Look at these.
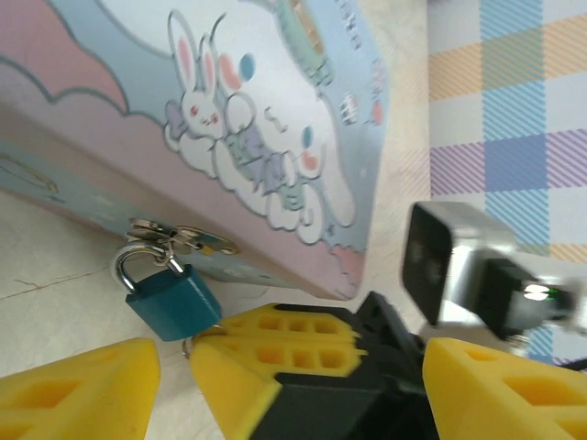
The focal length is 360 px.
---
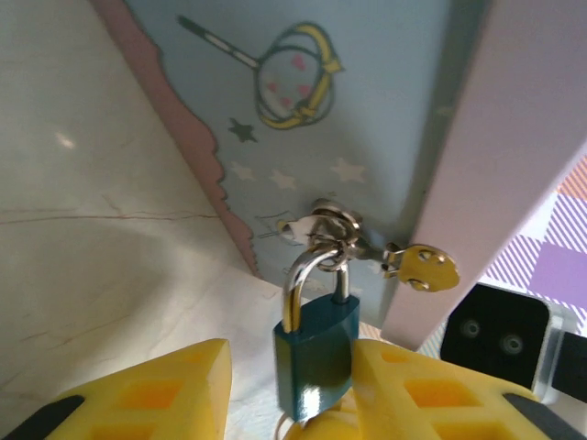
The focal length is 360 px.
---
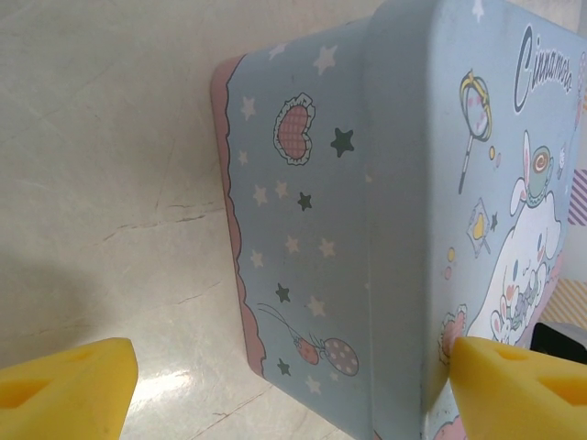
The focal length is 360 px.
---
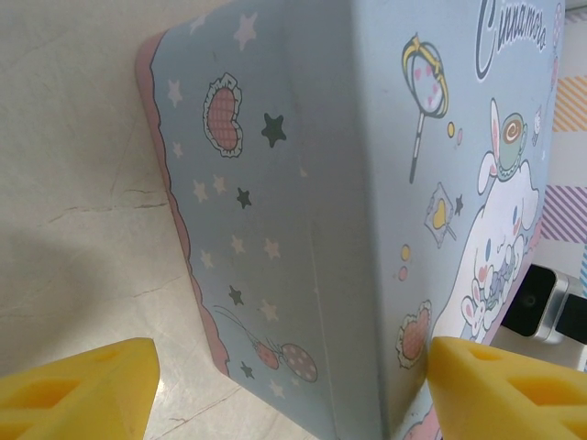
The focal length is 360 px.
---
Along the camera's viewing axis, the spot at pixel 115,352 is 8.1 cm out.
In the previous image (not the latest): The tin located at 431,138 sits 6.5 cm from the camera.
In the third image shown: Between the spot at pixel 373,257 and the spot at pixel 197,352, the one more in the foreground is the spot at pixel 373,257.
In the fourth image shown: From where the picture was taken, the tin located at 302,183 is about 6.8 cm away.
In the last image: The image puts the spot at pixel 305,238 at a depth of 7.3 cm.
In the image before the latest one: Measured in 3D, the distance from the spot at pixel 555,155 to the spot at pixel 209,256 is 13.8 cm.
